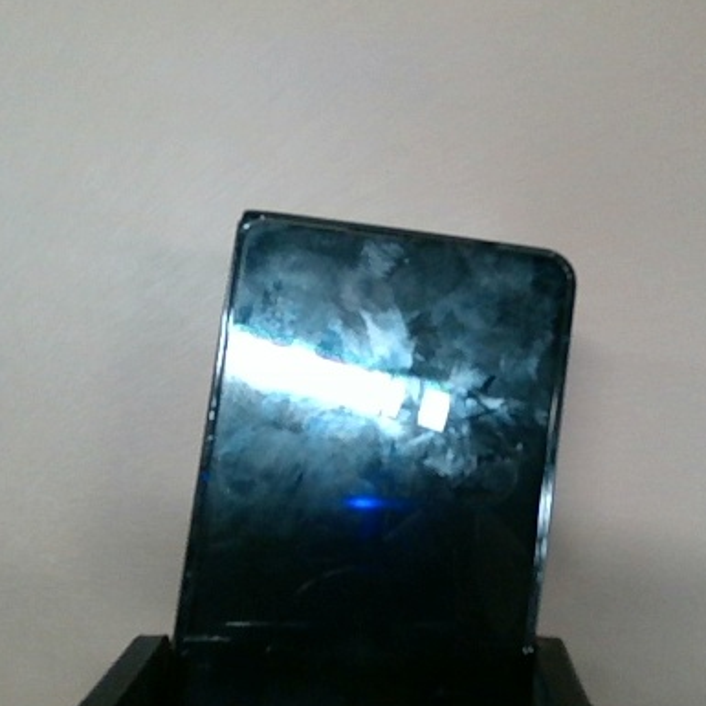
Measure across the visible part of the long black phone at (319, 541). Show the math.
Physical size ≈ 6.8 cm
Opposite edges: (192, 525), (542, 570)
Size in the image = sqrt((542 - 192)^2 + (570 - 525)^2) = 353 px
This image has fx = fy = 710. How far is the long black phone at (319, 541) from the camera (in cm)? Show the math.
Depth = focal length * physical size / size in the image = 710 * 6.8 / 353 = 13.7 cm
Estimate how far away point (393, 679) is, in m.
0.14
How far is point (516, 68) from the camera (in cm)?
19.7
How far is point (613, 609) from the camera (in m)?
0.20
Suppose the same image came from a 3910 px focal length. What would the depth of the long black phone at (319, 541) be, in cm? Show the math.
Depth = focal length * physical size / size in the image = 3910 * 6.8 / 353 = 75.3 cm
